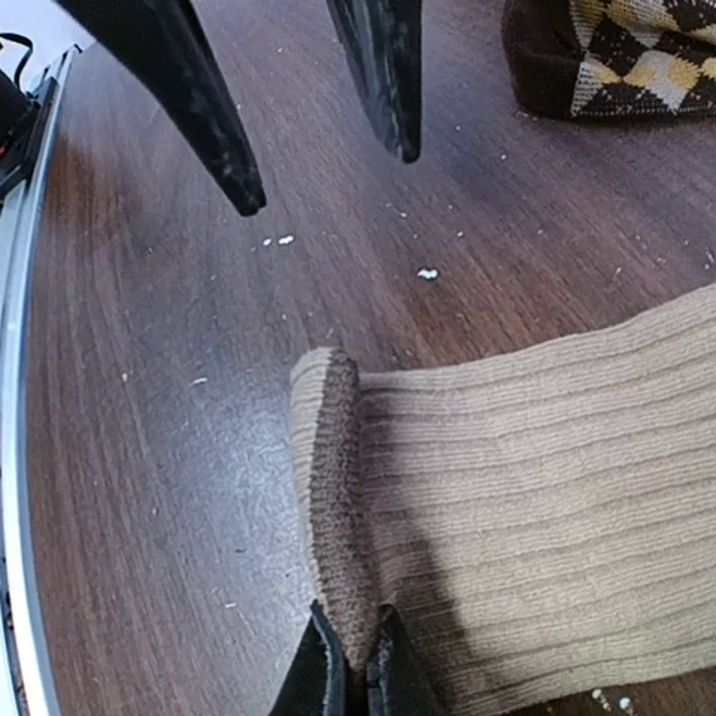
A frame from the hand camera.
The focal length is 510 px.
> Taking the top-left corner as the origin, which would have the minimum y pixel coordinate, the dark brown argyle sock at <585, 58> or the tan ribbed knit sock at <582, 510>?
The dark brown argyle sock.
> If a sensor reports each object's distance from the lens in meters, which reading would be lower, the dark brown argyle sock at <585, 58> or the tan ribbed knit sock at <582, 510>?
The tan ribbed knit sock.
